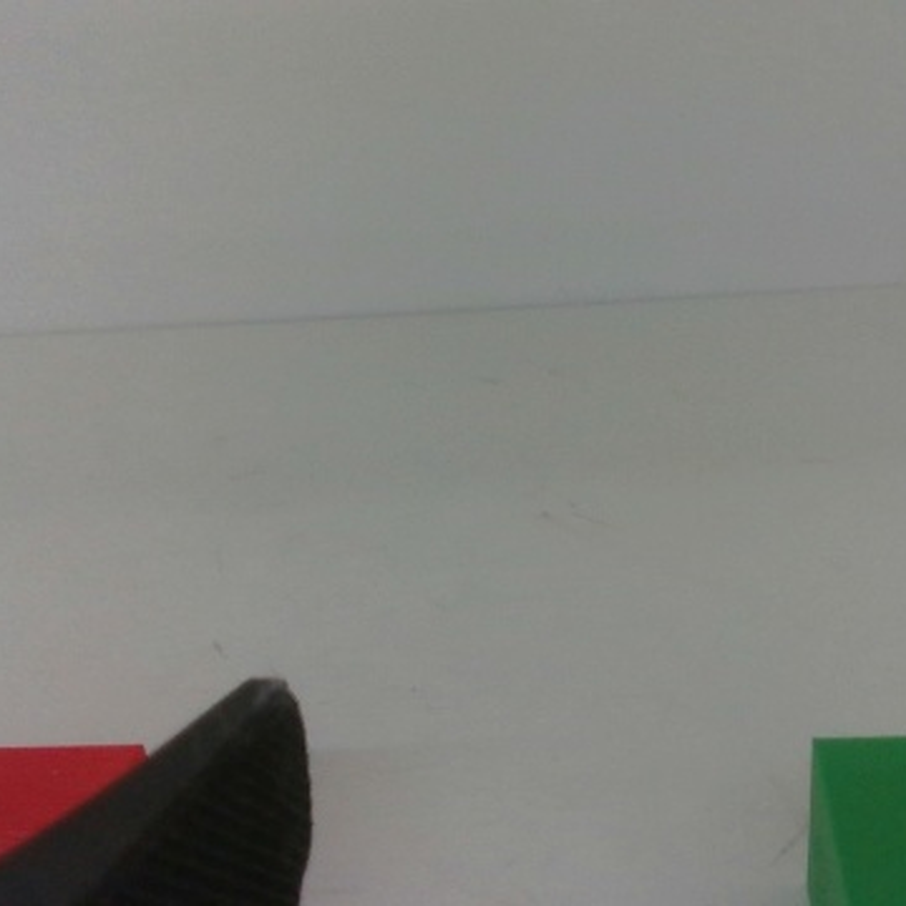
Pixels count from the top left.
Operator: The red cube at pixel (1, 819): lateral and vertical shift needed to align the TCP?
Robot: 13.8cm to the left / 9.3cm down
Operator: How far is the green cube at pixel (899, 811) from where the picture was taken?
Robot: 24.7cm
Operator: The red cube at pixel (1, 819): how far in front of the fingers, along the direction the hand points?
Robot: 11.0cm
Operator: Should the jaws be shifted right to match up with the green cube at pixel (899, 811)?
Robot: yep
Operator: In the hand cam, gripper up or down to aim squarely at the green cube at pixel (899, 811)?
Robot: down
